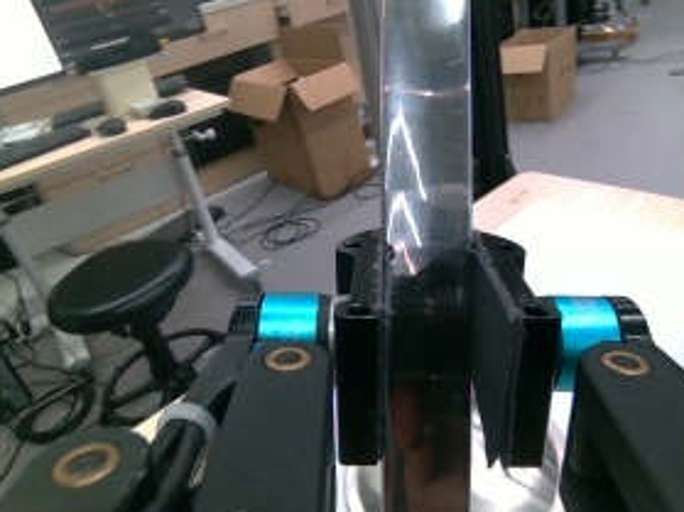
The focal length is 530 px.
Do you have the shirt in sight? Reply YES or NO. NO
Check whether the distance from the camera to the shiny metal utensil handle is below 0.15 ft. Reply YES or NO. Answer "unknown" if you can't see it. NO
